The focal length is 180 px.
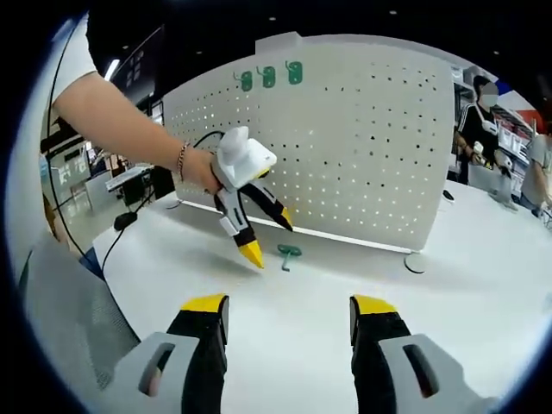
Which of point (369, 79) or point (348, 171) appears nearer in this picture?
point (369, 79)

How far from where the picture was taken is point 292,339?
0.599 feet

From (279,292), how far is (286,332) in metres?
0.07

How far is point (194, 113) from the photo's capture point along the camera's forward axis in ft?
1.22

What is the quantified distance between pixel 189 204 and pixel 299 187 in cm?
39.2

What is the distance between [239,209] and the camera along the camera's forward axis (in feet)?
0.86

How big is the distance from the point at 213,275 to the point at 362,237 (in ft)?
0.94

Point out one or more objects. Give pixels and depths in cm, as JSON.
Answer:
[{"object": "pegboard", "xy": [361, 147], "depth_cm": 26.4}, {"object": "hook", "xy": [288, 254], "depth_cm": 32.1}]

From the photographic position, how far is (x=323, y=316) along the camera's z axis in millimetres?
211

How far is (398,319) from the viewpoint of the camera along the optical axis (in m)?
0.07

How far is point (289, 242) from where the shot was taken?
1.177 feet

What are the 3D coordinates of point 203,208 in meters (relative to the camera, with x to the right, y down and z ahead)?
(-0.245, -0.011, 0.509)

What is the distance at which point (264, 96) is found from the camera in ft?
0.95

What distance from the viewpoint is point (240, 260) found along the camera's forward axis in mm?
317

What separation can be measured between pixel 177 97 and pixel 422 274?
716 mm

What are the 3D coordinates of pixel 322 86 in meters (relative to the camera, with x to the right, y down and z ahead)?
(0.059, -0.204, 0.243)

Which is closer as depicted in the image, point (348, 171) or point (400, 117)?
point (400, 117)

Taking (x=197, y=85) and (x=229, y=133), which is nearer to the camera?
(x=229, y=133)
